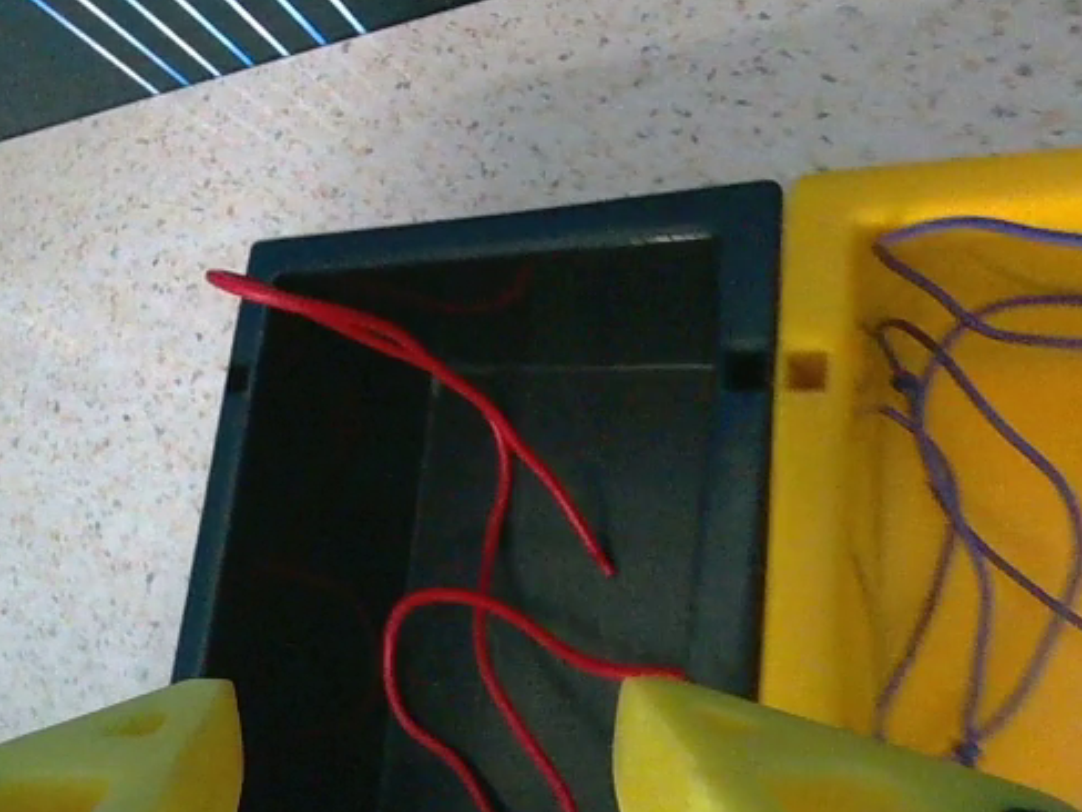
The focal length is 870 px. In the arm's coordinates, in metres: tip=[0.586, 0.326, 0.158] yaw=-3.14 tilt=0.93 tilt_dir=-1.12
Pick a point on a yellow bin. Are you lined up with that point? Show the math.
Yellow bin: pixel (810, 258)
Spot straight below the gripper: (715, 717)
Error right in the image ~ 0.041 m
Error up in the image ~ 0.070 m
Image right, in the arm's axes = (cos(yaw), sin(yaw)) = (cos(-3.14), sin(-3.14)) = (-1.000, -0.002)
Image up, in the arm's axes = (-sin(yaw), cos(yaw)) = (0.002, -1.000)
Move = error right * image right + error up * image up = 0.041 * (-1.000, -0.002) + 0.070 * (0.002, -1.000) = (-0.041, -0.070) m
New position = tip + move = (0.586, 0.326) + (-0.041, -0.070) = (0.545, 0.256) m
Length of the move = sqrt((-0.041)**2 + (-0.070)**2) = 0.081 m
Lined up (within 0.02 m)? 0.081 >= 0.02, so no
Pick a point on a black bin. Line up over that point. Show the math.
Black bin: pixel (477, 245)
Spot straight below the gripper: (715, 717)
Error right in the image ~ -0.019 m
Error up in the image ~ 0.091 m
Image right, in the arm's axes = (cos(yaw), sin(yaw)) = (cos(-3.14), sin(-3.14)) = (-1.000, -0.002)
Image up, in the arm's axes = (-sin(yaw), cos(yaw)) = (0.002, -1.000)
Move = error right * image right + error up * image up = -0.019 * (-1.000, -0.002) + 0.091 * (0.002, -1.000) = (0.019, -0.091) m
New position = tip + move = (0.586, 0.326) + (0.019, -0.091) = (0.605, 0.235) m
Length of the move = sqrt(0.019**2 + (-0.091)**2) = 0.093 m
Lined up to begin with (within 0.02 m)? 0.093 >= 0.02, so no
